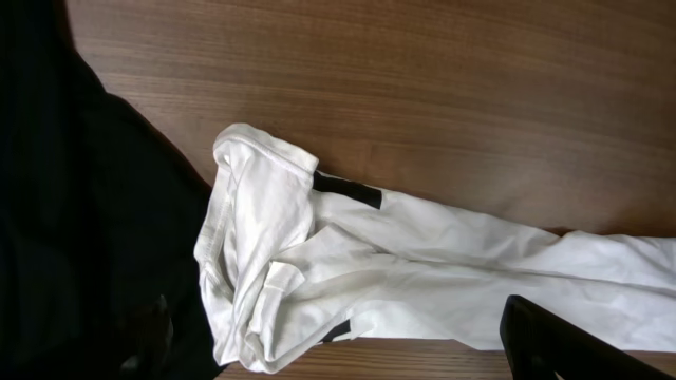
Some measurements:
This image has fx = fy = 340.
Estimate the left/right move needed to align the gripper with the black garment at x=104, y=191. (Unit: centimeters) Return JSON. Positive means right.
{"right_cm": -20.6}

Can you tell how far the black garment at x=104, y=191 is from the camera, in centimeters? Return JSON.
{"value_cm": 30.0}

